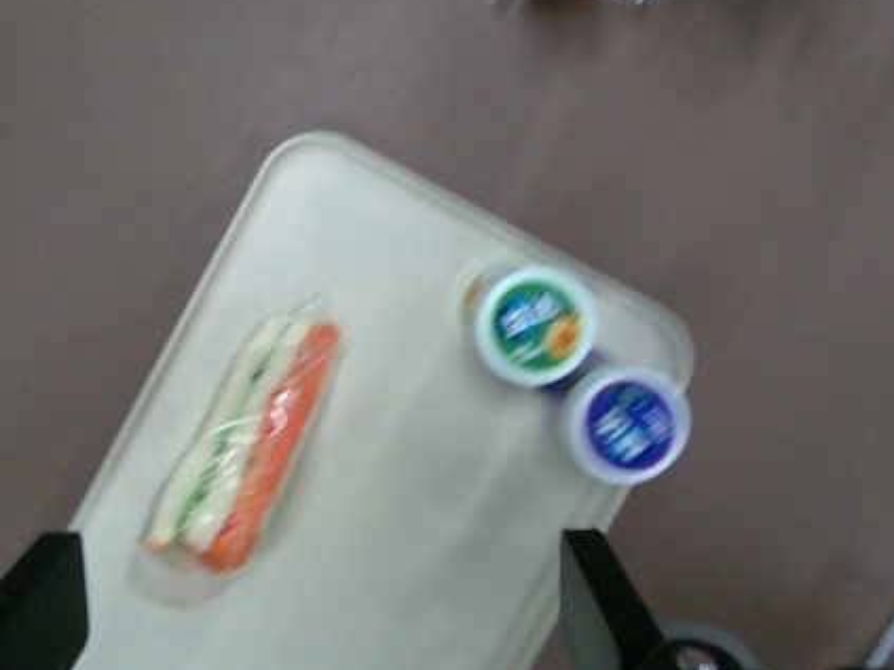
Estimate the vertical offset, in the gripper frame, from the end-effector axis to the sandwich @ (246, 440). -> You'd move 67 mm down.
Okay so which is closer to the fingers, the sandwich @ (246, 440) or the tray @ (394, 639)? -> The answer is the sandwich.
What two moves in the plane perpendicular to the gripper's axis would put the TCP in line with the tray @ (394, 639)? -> Move the gripper 16 mm right and 206 mm down.
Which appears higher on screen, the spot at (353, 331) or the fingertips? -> The spot at (353, 331) is higher in the picture.
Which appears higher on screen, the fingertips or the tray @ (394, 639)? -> In the shot, the fingertips appear higher than the tray @ (394, 639).
